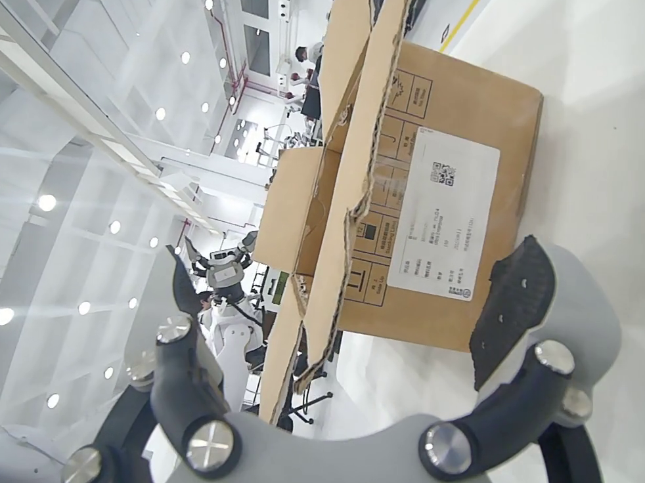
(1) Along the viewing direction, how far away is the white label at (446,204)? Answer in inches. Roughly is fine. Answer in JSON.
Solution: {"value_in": 10}
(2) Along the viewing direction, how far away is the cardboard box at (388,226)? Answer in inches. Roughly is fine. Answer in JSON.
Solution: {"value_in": 10}
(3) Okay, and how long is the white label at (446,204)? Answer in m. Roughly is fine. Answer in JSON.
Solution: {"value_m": 0.13}
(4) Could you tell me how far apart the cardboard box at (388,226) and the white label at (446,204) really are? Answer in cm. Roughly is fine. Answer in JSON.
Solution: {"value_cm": 5}
